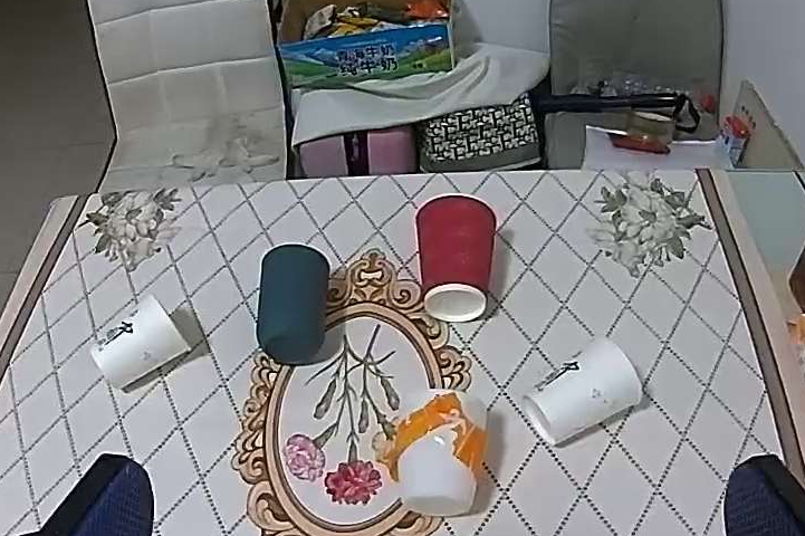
The true width of the dark red ribbed paper cup at pixel (x=458, y=227) is 7.2 centimetres.
The dark teal cup at pixel (x=290, y=287) is at a depth of 66.2 centimetres.
From where the picture was taken, the white paper cup at pixel (x=595, y=389) is about 58.2 centimetres away.
Tip to tip, the dark red ribbed paper cup at pixel (x=458, y=227) measures about 13.0 centimetres.
